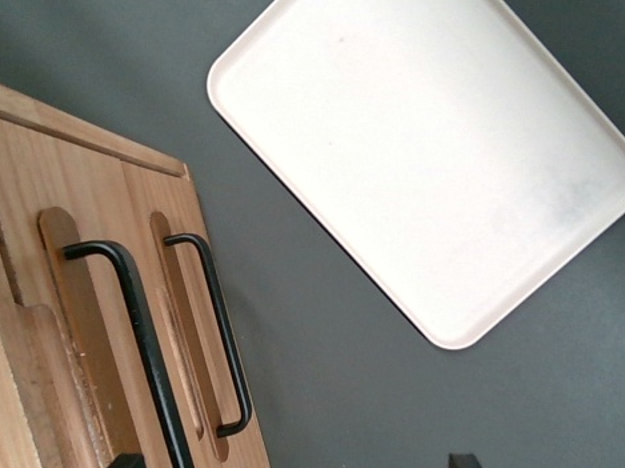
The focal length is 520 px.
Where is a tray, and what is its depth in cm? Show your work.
Pixel: (389, 90)
Opposite edges: (321, 222), (529, 32)
Apparent size = √((529 - 321)² + (222 - 32)²) = 282 px
Physical size ≈ 27.0 cm
Distance from the camera = focal length × physical size / apparent size = 520 × 27.0 / 282 = 49.8 cm
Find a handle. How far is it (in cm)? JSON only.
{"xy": [244, 400], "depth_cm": 41.1}
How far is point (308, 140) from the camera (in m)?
0.513
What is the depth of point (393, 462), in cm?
54.8
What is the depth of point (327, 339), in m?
0.536
